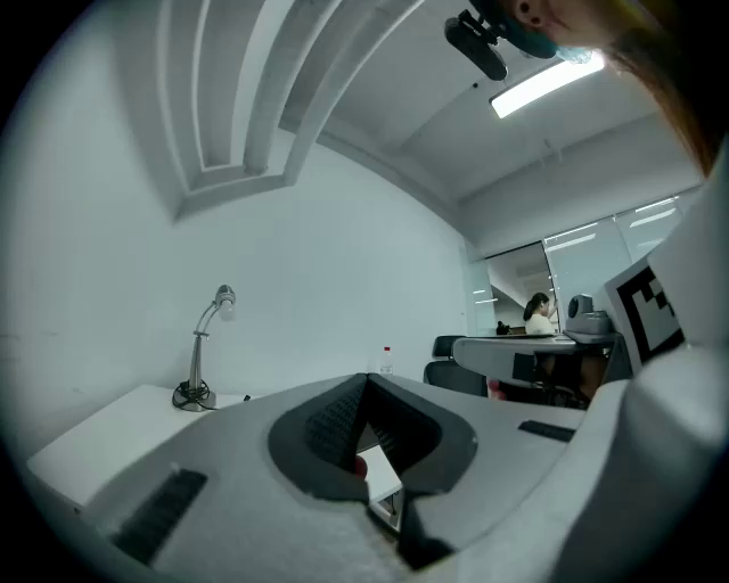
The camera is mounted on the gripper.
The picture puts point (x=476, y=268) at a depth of 6.7 ft.
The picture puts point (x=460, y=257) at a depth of 5.8 ft.
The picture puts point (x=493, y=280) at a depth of 9.6 ft.
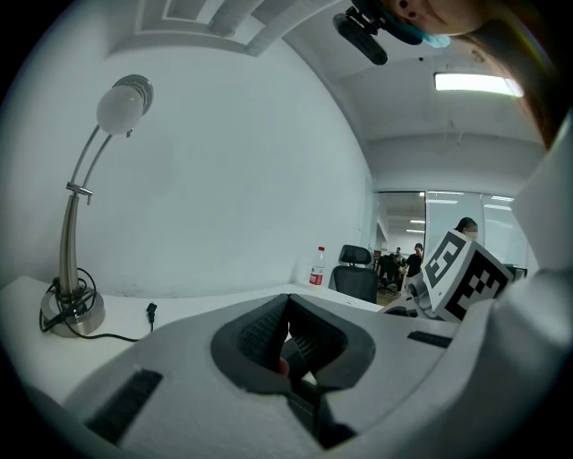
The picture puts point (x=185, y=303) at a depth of 1.0 ft.
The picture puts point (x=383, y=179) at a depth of 7.1 ft.
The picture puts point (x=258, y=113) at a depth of 1.5 ft.
